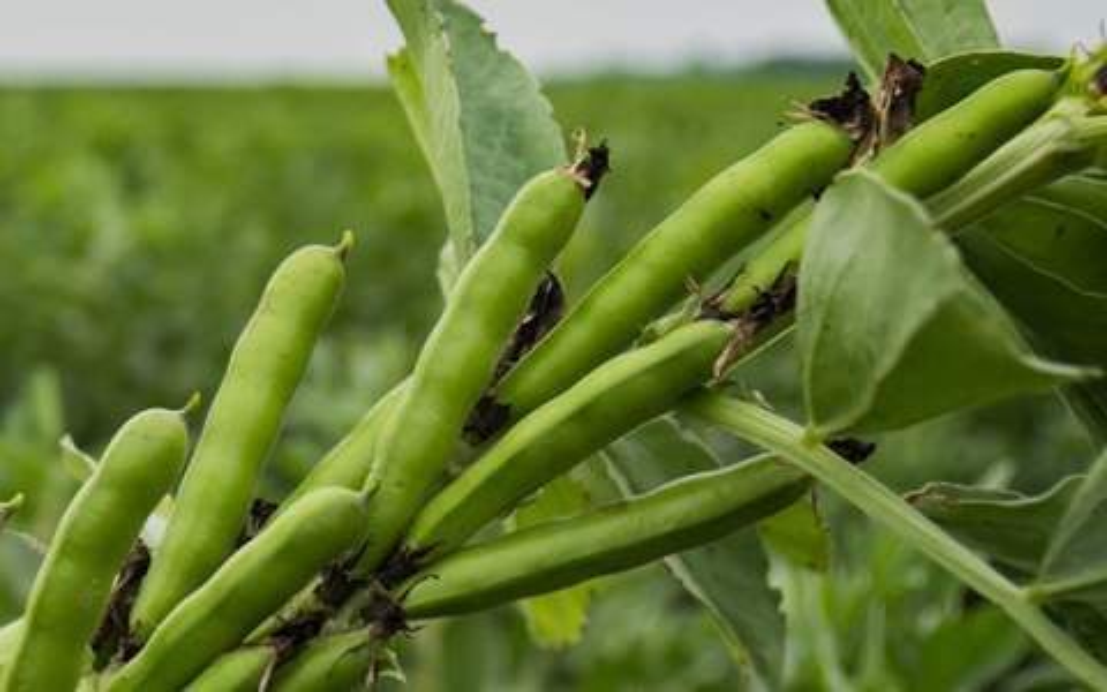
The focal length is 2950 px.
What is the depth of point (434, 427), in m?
0.605
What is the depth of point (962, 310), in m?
0.541
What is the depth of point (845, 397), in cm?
59.2
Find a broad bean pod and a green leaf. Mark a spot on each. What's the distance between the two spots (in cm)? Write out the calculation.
Broad bean pod: at (469, 351), depth ~ 61.2 cm
Green leaf: at (900, 319), depth ~ 55.9 cm
Difference in the image plane ~ 8.3 cm
Depth difference = 61.2 - 55.9 = 5.3 cm
Distance = sqrt(difference in the image plane**2 + depth difference**2) = sqrt(8.3**2 + 5.3**2) = 9.8 cm
